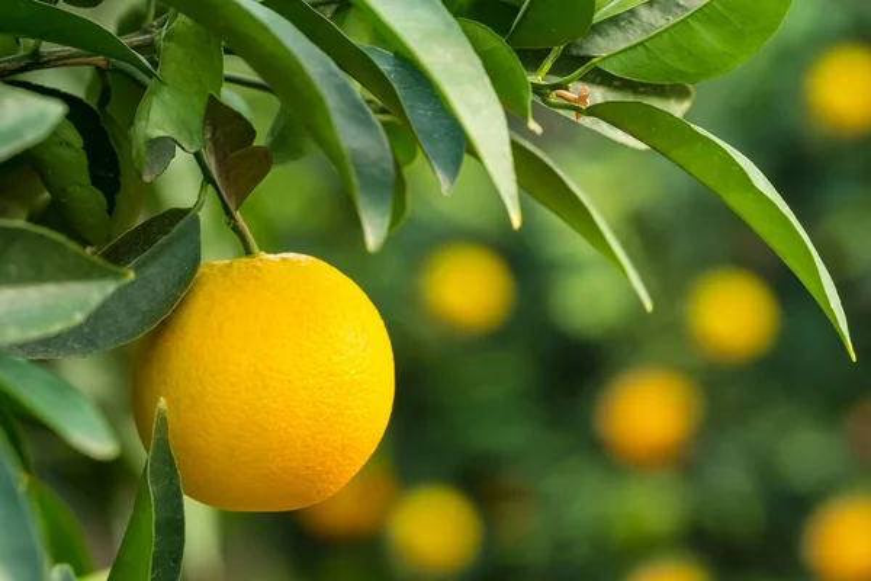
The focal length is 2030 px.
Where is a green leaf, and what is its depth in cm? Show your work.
Pixel: (732, 192)
Edge pixels: (616, 102), (854, 355)
Apparent size = sqrt((854 - 616)^2 + (355 - 102)^2) = 347 px
Actual size ≈ 9.8 cm
Distance = focal length * actual size / apparent size = 2030 * 9.8 / 347 = 57.3 cm
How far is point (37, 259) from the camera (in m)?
0.46
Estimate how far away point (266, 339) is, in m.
0.57
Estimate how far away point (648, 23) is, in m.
0.61
